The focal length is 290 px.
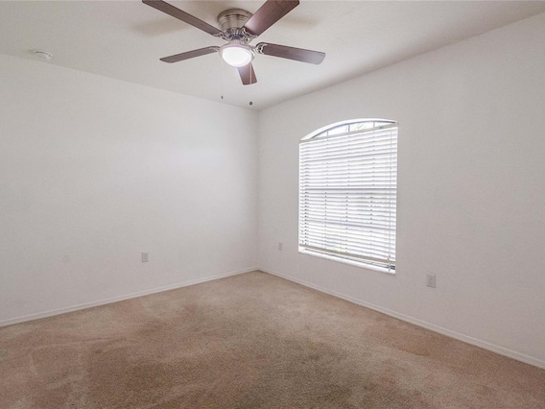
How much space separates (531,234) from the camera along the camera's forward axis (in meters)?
2.21

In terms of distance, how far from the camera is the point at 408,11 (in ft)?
6.87

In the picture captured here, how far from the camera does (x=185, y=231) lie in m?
4.08

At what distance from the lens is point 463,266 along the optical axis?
8.40ft

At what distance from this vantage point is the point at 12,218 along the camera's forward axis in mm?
2901

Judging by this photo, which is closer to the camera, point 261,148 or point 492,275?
point 492,275

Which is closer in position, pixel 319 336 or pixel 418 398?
pixel 418 398

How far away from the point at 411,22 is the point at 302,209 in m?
2.54

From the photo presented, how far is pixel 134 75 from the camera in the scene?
10.9ft

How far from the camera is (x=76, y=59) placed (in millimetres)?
2890

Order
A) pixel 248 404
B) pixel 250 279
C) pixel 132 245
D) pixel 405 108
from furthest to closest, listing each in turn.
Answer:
pixel 250 279, pixel 132 245, pixel 405 108, pixel 248 404

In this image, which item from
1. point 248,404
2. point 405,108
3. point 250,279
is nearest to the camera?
point 248,404

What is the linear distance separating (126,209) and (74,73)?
159 centimetres

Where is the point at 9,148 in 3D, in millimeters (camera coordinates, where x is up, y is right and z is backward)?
(558, -2613, -2877)

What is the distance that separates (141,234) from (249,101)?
2.41 meters

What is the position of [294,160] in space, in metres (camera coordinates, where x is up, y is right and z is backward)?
(0.64, 0.32, -4.24)

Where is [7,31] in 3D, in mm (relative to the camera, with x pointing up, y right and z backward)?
(1429, -2188, -2392)

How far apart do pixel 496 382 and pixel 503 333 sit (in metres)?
0.51

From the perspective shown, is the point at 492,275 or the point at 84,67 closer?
the point at 492,275

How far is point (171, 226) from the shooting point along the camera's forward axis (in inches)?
156

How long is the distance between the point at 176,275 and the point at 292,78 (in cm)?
297

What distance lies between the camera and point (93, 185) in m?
3.34

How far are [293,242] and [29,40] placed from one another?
11.8ft
